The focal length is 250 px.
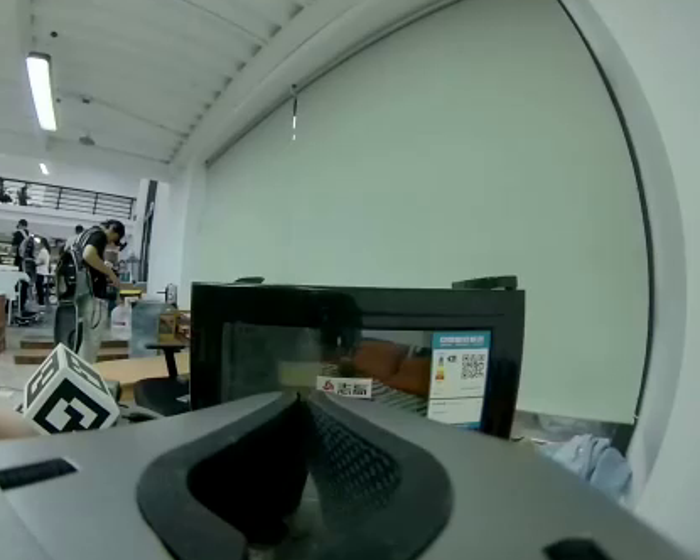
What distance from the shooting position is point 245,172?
6.785 feet

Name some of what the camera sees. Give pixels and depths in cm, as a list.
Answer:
- fridge (350, 358): 26.6 cm

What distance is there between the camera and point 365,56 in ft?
4.167

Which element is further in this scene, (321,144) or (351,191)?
(321,144)

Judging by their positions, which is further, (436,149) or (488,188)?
(436,149)

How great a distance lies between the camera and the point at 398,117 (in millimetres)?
1158

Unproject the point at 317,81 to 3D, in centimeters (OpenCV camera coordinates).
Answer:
(-18.6, -142.1, 151.9)

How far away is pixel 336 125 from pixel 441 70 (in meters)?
0.680

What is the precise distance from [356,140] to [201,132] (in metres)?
2.126

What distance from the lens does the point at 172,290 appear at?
8.422 feet

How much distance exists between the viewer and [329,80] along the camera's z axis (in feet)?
4.749

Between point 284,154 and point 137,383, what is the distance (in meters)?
1.846

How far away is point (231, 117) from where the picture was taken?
1914 millimetres

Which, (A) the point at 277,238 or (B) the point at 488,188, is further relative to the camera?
(A) the point at 277,238

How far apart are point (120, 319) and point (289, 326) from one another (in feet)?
12.541

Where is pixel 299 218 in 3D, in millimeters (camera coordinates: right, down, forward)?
(-324, -402, 1594)

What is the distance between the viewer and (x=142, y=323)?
7.166 ft

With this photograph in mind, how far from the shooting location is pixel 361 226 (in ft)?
4.265
